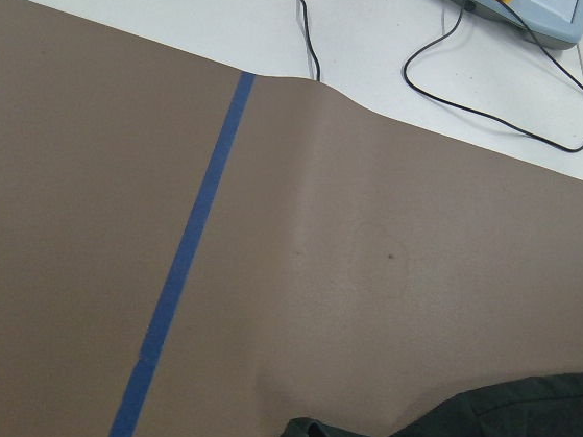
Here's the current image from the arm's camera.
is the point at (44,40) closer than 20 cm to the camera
No.
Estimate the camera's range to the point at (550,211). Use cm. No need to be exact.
About 35 cm.
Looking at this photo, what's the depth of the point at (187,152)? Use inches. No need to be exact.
About 12 in.
